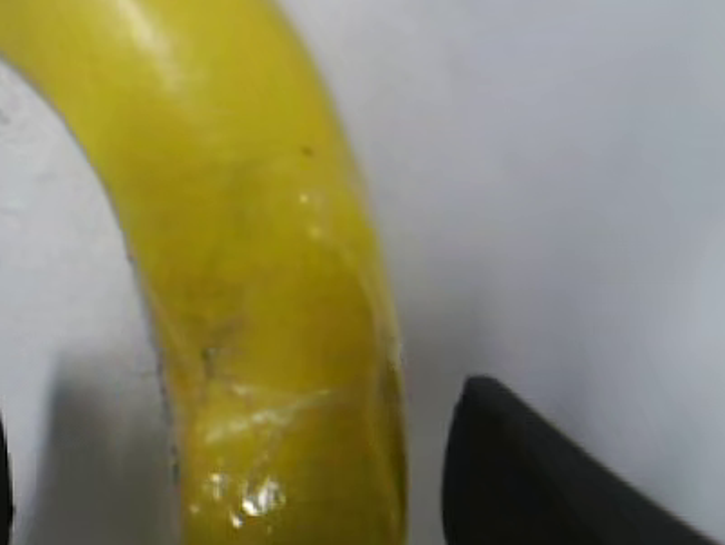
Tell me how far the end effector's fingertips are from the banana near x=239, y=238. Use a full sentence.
Measured from the fingertips, the banana near x=239, y=238 is 3.5 cm away.
